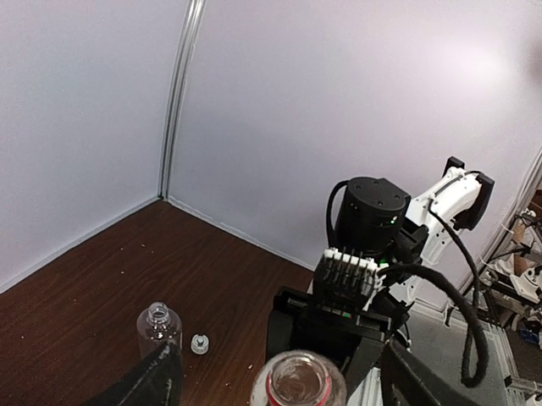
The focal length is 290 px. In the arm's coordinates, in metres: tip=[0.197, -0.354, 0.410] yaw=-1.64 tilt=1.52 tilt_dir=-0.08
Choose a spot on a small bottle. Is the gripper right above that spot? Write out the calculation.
Small bottle: at (158, 323)
Spot straight below the gripper: (261, 397)
Offset right in the image ≈ -0.110 m
Offset up in the image ≈ 0.175 m
Image right, in the arm's axes = (cos(yaw), sin(yaw)) = (cos(-1.64), sin(-1.64)) = (-0.069, -0.998)
Image up, in the arm's axes = (-sin(yaw), cos(yaw)) = (0.998, -0.069)
Move = offset right * image right + offset up * image up = -0.110 * (-0.069, -0.998) + 0.175 * (0.998, -0.069) = (0.182, 0.098) m
New position = tip + move = (0.197, -0.354) + (0.182, 0.098) = (0.379, -0.256) m
Distance to move = sqrt(0.182^2 + 0.098^2) = 0.207 m
Lined up (within 0.02 m)? 0.207 >= 0.02, so no
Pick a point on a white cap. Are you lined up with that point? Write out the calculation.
White cap: at (200, 342)
Spot straight below the gripper: (261, 397)
Offset right in the image ≈ -0.059 m
Offset up in the image ≈ 0.250 m
Image right, in the arm's axes = (cos(yaw), sin(yaw)) = (cos(-1.64), sin(-1.64)) = (-0.069, -0.998)
Image up, in the arm's axes = (-sin(yaw), cos(yaw)) = (0.998, -0.069)
Move = offset right * image right + offset up * image up = -0.059 * (-0.069, -0.998) + 0.250 * (0.998, -0.069) = (0.254, 0.042) m
New position = tip + move = (0.197, -0.354) + (0.254, 0.042) = (0.451, -0.312) m
Distance to move = sqrt(0.254^2 + 0.042^2) = 0.257 m
Lined up (within 0.02 m)? 0.257 >= 0.02, so no
